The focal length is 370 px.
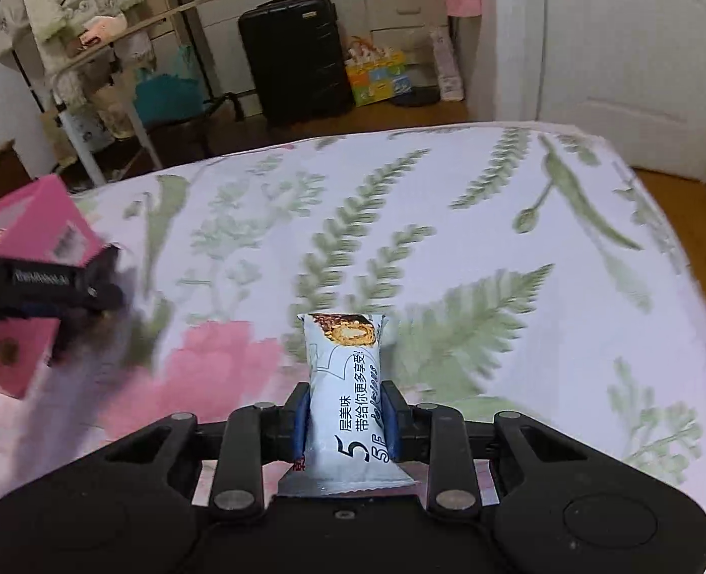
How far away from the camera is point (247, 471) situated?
64 millimetres

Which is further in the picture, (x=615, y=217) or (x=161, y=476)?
(x=615, y=217)

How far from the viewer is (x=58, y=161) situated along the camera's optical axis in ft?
4.706

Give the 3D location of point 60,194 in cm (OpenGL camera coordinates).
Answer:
(-29.9, 10.0, -29.3)

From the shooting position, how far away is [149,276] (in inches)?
11.85

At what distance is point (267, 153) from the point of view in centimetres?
44.3

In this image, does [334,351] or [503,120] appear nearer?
[334,351]

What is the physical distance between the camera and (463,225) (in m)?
0.279

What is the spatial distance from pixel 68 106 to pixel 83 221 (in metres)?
1.241

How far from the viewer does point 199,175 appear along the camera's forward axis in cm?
42.8

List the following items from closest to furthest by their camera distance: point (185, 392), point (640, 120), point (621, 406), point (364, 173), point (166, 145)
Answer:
point (621, 406) < point (185, 392) < point (364, 173) < point (640, 120) < point (166, 145)

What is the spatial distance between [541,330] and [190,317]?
0.793 feet

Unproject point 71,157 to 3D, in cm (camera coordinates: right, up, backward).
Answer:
(-138.5, 66.9, -141.0)

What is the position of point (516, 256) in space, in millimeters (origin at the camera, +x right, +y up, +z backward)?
(116, 22, -250)

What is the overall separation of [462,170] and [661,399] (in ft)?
0.840

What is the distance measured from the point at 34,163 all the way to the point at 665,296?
2.236 metres

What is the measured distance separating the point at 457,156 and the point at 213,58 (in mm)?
1518

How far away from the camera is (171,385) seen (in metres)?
0.225

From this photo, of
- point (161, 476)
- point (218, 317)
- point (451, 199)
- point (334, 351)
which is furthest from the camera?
point (451, 199)

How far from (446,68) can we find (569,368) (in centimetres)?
155.6

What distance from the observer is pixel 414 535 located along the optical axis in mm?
49

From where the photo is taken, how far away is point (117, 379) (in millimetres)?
234
